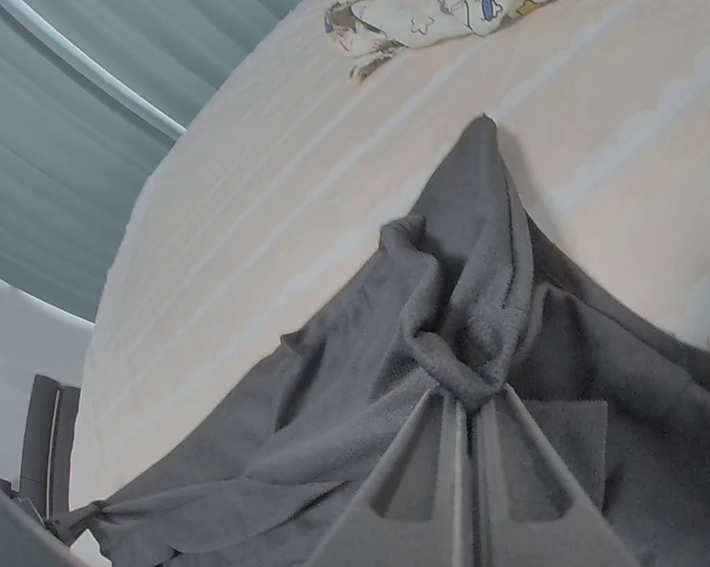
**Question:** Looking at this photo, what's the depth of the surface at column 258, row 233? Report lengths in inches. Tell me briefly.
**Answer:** The z-distance from the camera to the surface at column 258, row 233 is 13.9 in.

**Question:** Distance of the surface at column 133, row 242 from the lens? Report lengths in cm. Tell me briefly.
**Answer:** Measured from the camera, the surface at column 133, row 242 is 98.8 cm away.

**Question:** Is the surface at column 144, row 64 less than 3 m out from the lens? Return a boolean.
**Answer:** true

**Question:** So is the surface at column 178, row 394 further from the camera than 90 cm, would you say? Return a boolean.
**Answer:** false

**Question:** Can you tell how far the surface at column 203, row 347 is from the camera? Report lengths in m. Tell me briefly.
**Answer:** The distance between the lens and the surface at column 203, row 347 is 0.359 m.

